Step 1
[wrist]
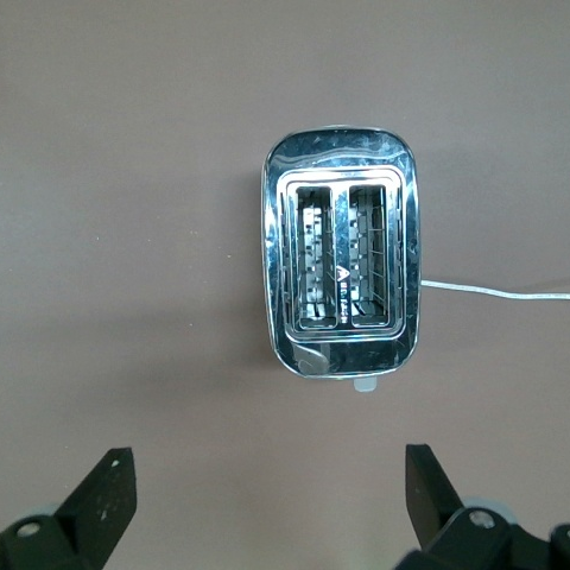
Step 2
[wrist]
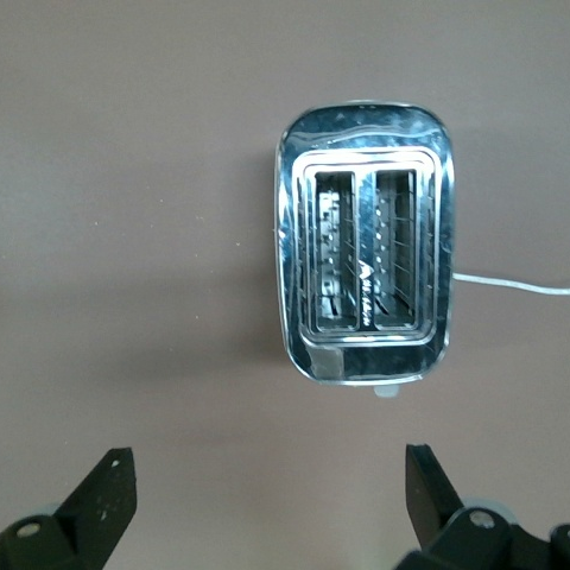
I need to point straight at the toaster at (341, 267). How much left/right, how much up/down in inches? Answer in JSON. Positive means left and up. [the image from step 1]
{"left_in": -2.1, "up_in": 1.8}
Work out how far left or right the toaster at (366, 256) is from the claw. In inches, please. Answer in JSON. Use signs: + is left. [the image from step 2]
{"left_in": -2.8}
